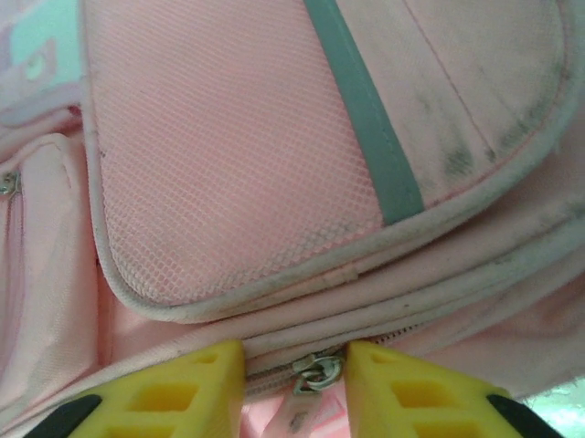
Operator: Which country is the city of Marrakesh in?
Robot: Marrakesh is in Morocco.
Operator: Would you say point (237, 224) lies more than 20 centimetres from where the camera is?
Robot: No
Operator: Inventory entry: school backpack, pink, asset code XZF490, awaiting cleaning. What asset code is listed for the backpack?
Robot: XZF490
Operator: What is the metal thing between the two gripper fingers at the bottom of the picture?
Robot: A zipper pull
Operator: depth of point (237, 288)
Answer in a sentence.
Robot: Point (237, 288) sits about 8.7 centimetres away.
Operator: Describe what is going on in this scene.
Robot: A gripper with yellow fingers is positioned around a zipper pull on a pink bag. The bag has a mesh-covered front section, grey trim and some dark smudges on its fabric.
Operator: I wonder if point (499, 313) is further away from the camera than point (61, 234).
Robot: No
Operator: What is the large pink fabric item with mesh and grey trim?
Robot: A backpack
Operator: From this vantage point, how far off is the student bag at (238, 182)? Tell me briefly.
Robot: 9.6 centimetres.
